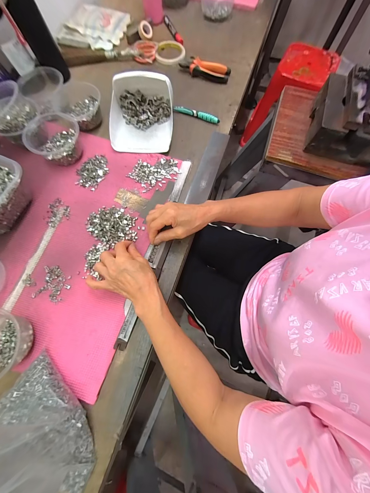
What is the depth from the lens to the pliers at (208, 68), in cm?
55.4
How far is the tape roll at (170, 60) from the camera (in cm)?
59.0
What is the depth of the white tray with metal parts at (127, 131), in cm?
45.9
